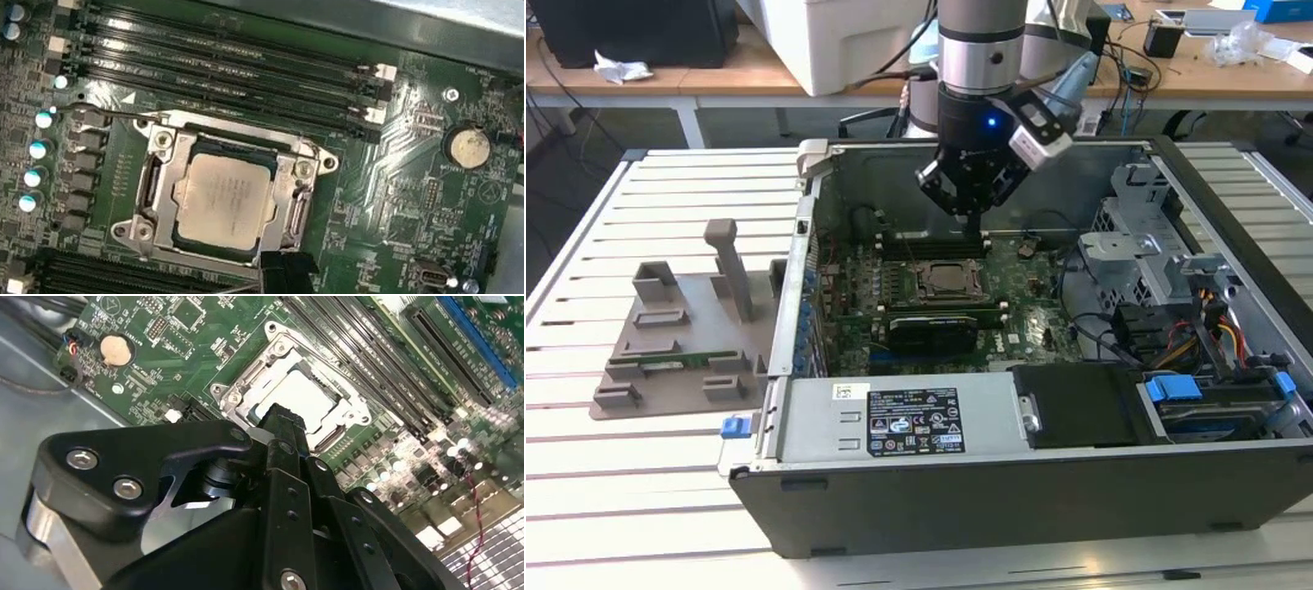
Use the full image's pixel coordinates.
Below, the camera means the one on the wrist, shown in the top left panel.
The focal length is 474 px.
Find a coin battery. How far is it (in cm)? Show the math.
Location: (465, 144)
Edge pixels: (444, 135), (490, 155)
Apparent size = sqrt((490 - 444)^2 + (155 - 135)^2) = 50 px
Actual size: about 2.4 cm
Depth = focal length * actual size / apparent size = 474 * 2.4 / 50 = 22.8 cm
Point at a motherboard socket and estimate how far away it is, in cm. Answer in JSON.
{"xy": [150, 186], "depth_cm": 23.2}
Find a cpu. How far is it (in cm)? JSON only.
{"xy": [222, 198], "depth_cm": 23.0}
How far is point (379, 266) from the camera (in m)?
0.24
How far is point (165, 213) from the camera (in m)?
0.23
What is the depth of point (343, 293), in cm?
24.4
